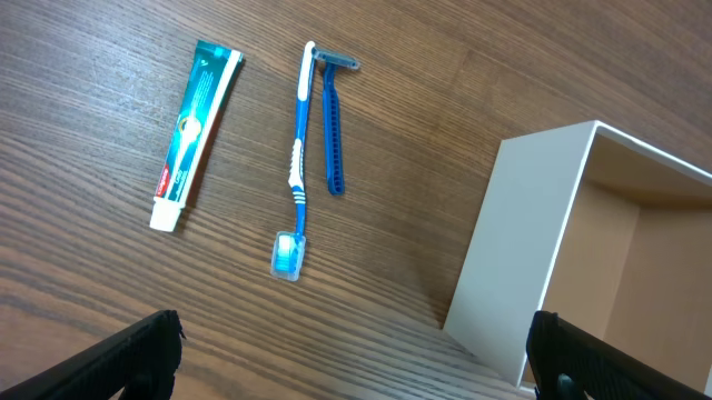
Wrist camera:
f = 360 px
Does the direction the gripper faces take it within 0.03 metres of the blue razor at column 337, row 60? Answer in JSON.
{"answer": false}

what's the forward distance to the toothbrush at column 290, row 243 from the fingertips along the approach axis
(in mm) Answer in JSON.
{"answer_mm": 167}

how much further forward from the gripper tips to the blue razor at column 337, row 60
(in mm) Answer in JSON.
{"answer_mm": 234}

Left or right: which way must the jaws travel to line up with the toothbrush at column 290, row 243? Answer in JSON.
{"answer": "left"}

